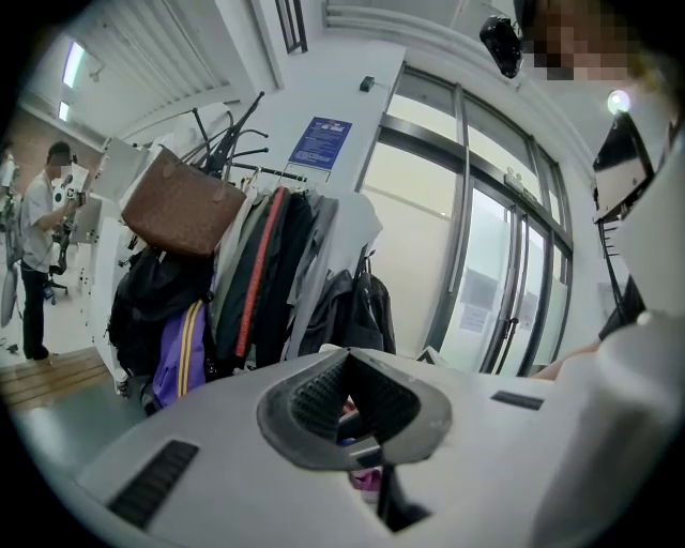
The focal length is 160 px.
Estimate the camera's range to the surface at (215, 240). Give it in metres. Just the number. 0.407
If I'm looking through this camera, how far away is the surface at (461, 236)? Give it in metres. Just the number. 1.136
Say how far the surface at (341, 236) is from the surface at (215, 240). Give it in metres. Just the number. 0.496
From where the camera sits, does the surface at (341, 236) lie nearer than the surface at (331, 399)? no
